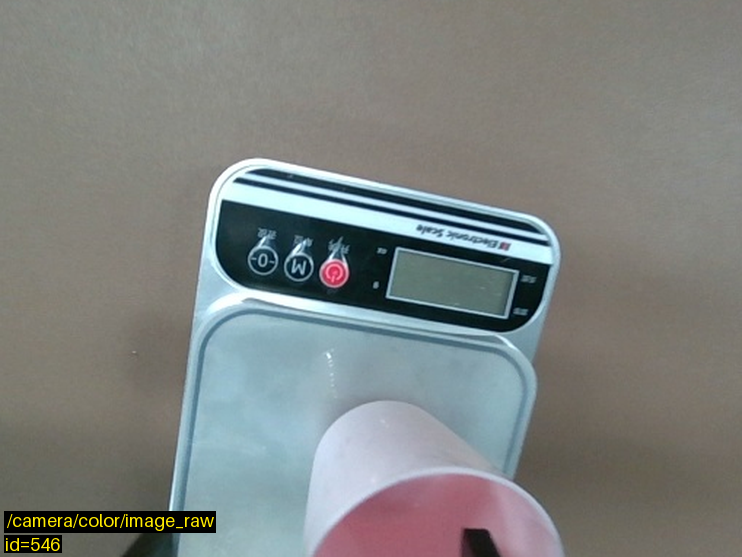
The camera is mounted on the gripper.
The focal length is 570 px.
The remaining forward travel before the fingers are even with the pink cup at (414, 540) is 0.059 meters.
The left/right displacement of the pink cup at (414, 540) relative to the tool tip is 0.034 meters right.
